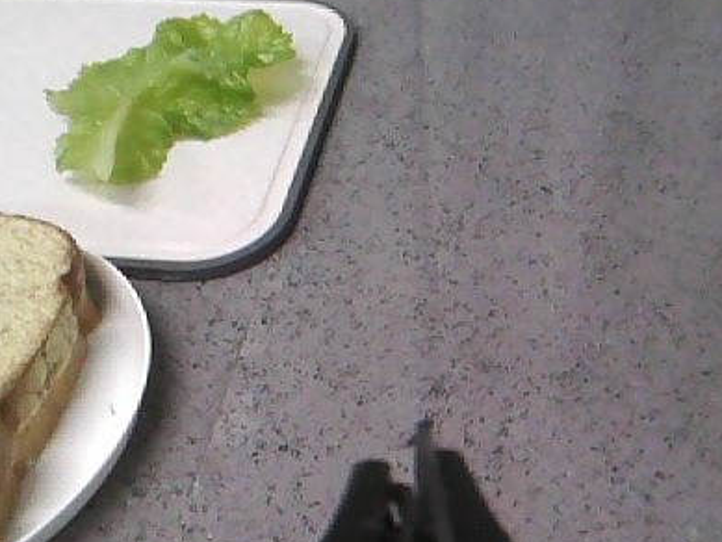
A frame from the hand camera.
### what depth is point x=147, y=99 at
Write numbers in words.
Forty-seven centimetres

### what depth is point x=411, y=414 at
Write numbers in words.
Thirty-five centimetres

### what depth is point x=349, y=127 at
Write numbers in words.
Forty-nine centimetres

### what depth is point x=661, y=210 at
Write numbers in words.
Forty-two centimetres

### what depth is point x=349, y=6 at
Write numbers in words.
Fifty-eight centimetres

